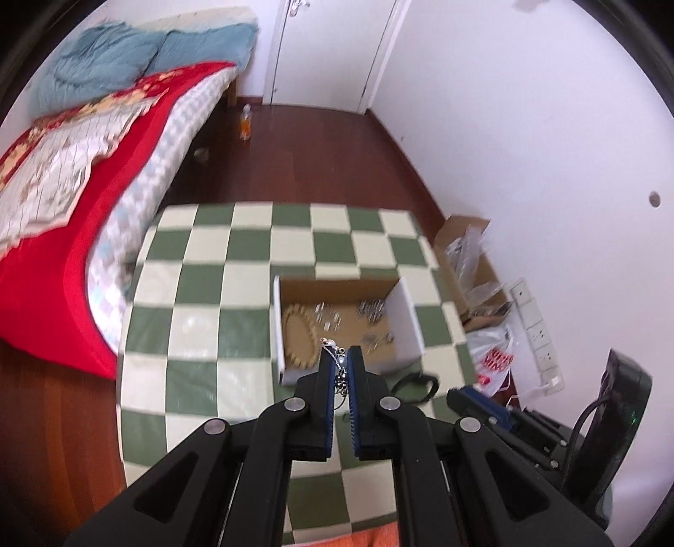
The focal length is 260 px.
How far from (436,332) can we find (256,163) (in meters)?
1.293

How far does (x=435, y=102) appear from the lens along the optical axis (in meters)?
1.159

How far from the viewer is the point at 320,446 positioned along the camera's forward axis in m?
0.064

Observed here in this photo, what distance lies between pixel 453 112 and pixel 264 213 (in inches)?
48.20

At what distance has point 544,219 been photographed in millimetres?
681

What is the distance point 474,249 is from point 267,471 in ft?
3.555

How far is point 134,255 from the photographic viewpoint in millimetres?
380

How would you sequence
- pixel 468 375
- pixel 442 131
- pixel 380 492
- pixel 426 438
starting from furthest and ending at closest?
1. pixel 442 131
2. pixel 468 375
3. pixel 380 492
4. pixel 426 438

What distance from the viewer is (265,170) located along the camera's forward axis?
123.9 cm

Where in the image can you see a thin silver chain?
(339, 373)

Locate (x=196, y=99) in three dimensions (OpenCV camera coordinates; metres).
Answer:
(-0.567, -0.741, 0.709)

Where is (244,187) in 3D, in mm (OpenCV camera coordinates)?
(-463, -479, 1136)

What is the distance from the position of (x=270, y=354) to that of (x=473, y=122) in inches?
50.80

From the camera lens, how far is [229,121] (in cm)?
148.4

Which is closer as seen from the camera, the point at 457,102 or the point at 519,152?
the point at 519,152

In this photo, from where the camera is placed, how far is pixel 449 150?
1135mm

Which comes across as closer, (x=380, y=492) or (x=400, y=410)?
(x=400, y=410)

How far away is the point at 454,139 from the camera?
108.3cm
